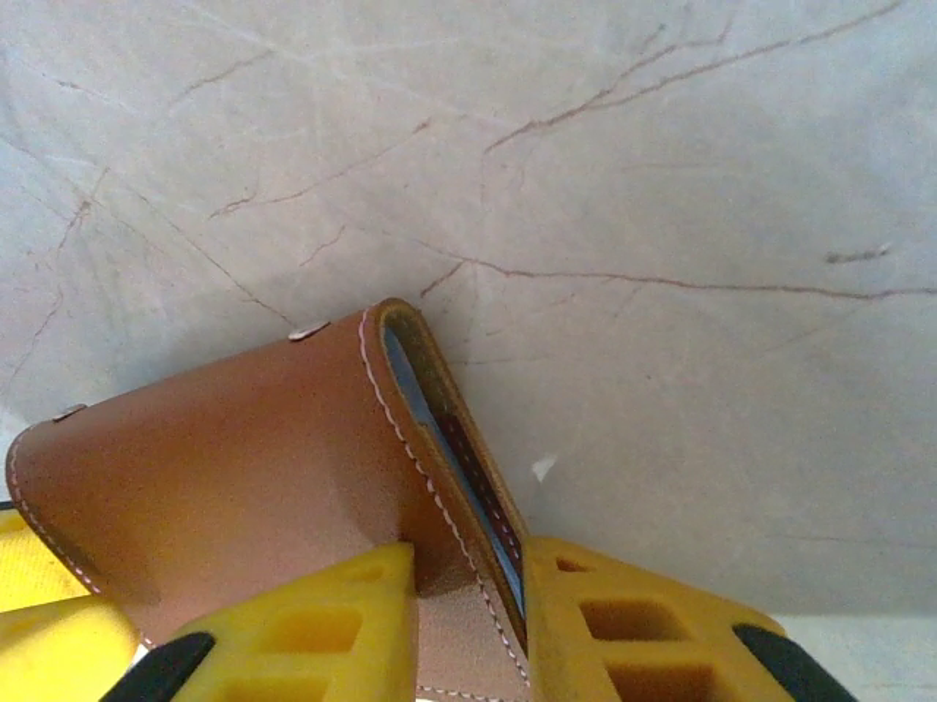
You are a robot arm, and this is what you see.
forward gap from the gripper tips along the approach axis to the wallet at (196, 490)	1.2 centimetres.
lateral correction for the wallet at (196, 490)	Left.
